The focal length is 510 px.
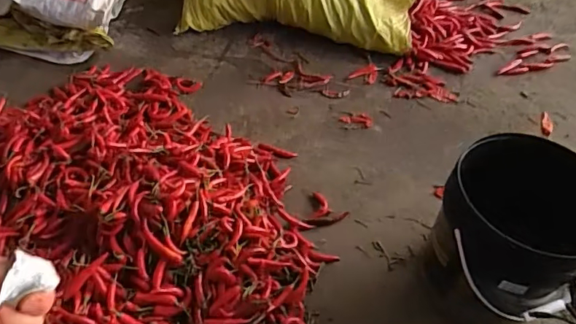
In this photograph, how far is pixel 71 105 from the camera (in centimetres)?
143.7

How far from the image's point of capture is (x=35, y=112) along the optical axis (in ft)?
4.670

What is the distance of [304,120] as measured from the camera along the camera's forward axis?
5.115 ft

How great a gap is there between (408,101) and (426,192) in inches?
14.67

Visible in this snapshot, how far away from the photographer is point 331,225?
1.314 m

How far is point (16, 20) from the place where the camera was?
1.622m

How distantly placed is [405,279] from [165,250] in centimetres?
55.6

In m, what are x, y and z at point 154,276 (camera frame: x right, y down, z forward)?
(-0.289, 0.245, 1.092)

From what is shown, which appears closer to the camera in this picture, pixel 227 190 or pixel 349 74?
pixel 227 190

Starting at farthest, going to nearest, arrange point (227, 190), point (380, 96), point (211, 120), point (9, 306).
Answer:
point (380, 96)
point (211, 120)
point (227, 190)
point (9, 306)

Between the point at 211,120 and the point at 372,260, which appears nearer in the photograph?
the point at 372,260

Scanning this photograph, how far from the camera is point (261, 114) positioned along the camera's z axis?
154.3cm

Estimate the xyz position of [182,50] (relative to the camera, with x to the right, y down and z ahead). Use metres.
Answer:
(-0.366, -0.385, 1.716)

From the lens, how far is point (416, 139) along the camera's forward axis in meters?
1.535

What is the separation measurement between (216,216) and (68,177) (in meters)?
0.416

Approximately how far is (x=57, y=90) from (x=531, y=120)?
147.9 centimetres

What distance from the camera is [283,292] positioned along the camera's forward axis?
1.157 meters

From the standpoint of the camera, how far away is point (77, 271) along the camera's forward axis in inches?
42.11

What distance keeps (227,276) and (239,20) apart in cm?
100.5

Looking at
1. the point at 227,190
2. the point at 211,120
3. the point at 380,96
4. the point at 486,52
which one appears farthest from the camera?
the point at 486,52

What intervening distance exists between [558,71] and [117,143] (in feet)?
4.949

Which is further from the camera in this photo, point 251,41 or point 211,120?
point 251,41

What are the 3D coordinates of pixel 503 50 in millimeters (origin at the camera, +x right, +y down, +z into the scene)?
(782, -407, 1875)
